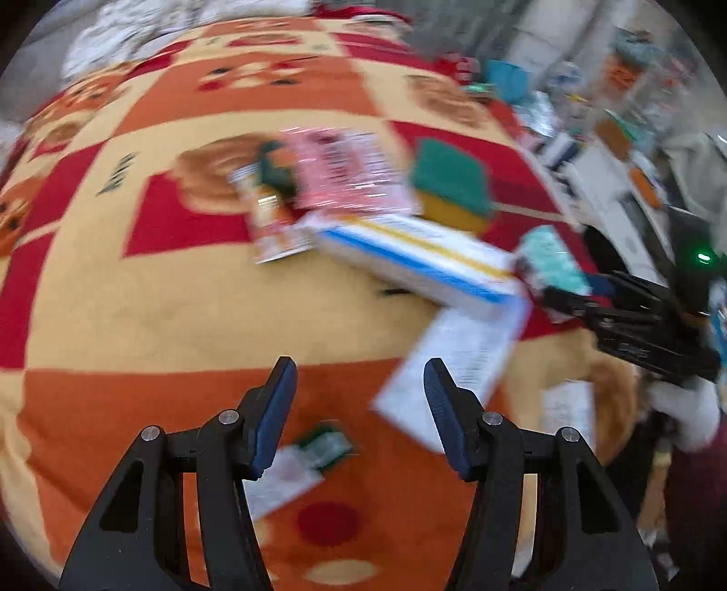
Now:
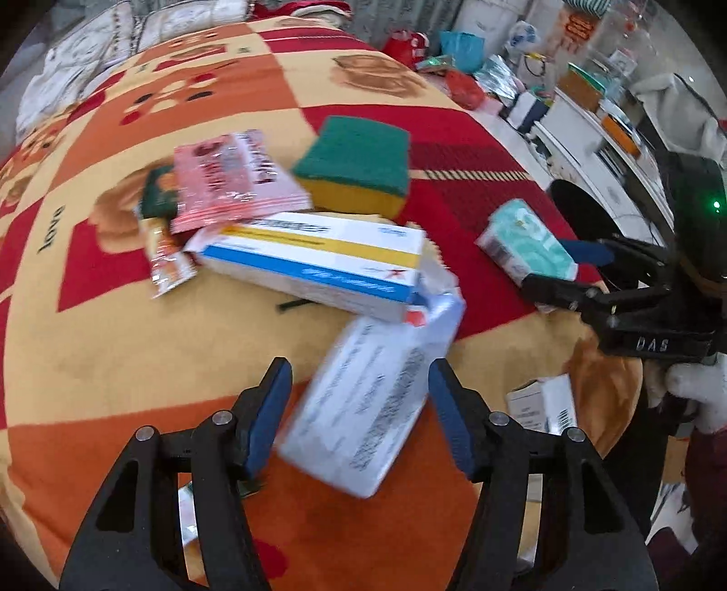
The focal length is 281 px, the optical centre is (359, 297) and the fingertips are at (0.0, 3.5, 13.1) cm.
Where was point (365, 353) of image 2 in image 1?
[451, 340]
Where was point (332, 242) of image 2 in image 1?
[441, 248]
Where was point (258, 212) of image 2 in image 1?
[376, 208]
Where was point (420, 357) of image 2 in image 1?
[493, 347]
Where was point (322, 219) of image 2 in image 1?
[430, 226]
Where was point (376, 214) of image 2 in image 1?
[470, 231]
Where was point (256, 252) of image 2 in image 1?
[377, 242]
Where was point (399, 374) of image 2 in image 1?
[474, 361]
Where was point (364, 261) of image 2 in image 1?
[466, 268]
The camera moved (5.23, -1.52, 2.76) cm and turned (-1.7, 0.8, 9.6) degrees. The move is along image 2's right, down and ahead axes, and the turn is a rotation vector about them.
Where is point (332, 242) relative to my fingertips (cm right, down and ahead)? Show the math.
Match in image 1: (441, 248)
Lens distortion: small
With the camera's turn undone = (441, 248) rotated by (1.7, -0.8, -9.6) degrees = (427, 227)
Shift in x = 427 - 332 = 95 px
Pixels from centre = 427 - 359 = 68 px
Depth = (focal length * move right - pixels from centre * move ahead) / shift = (281 * 5.23 - 68 * 2.76) / 95 = (1469.63 - 187.68) / 95 = 1281.95 / 95 = 13.5 cm
Right of the camera = (x - centre x) * depth / focal length = (332 - 359) * 13.5 / 281 = -1.3 cm
Down from the camera = (y - centre y) * depth / focal length = (242 - 297) * 13.5 / 281 = -2.6 cm
Offset = (right, down, depth) - fingertips = (-1.3, -2.6, 13.5) - (0.0, 3.5, 13.1) = (-1.3, -6.1, 0.4) cm
Between the fingers? no
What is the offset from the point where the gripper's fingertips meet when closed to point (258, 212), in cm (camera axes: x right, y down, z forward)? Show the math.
Match in image 1: (376, 208)
Lens distortion: too large to triangulate
Depth: about 14.1 cm
Right of the camera: about -5.5 cm
Down from the camera: about -4.6 cm
Offset = (right, down, depth) - fingertips = (-5.5, -4.6, 14.1) - (0.0, 3.5, 13.1) = (-5.5, -8.1, 1.0) cm
Between the fingers? no
